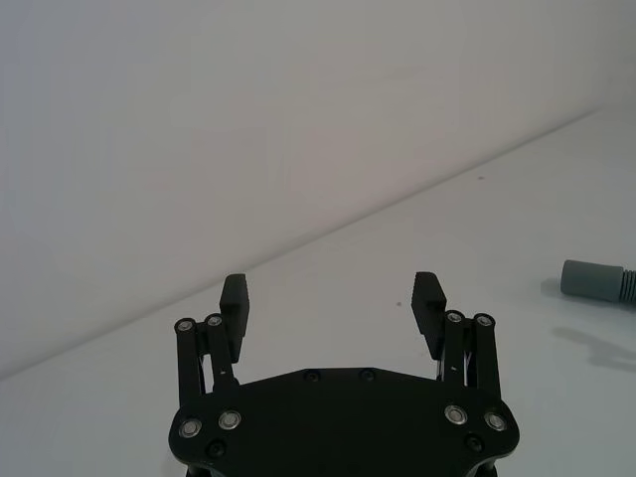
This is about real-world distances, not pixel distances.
As the crow flies, point (x=134, y=430) to point (x=49, y=76) is 0.275m.
Taking depth into account, point (x=509, y=330) and point (x=397, y=293) are 0.109m apart.
Of the two, point (x=581, y=53) and point (x=509, y=330), the farther is point (x=581, y=53).
Point (x=134, y=430) sits 0.302m from the camera.
The 3D distance between point (x=390, y=257) and point (x=470, y=333) comes to 0.313m.
Along the camera's viewing axis, point (x=397, y=293) is 0.398m out.
Between point (x=470, y=333) and point (x=49, y=76), the one closer to the camera is point (x=470, y=333).
The range from the camera to point (x=390, y=257) is 0.455m.
